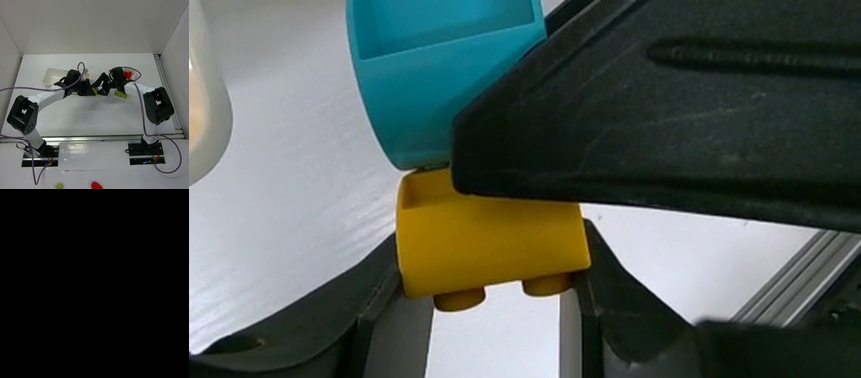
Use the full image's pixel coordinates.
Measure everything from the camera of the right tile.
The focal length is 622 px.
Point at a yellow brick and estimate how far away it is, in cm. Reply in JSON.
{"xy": [486, 241], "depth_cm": 11.0}
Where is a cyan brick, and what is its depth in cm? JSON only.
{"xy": [443, 46], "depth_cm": 10.2}
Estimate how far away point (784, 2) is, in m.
0.092
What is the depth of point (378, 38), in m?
0.113
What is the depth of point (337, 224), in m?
0.245
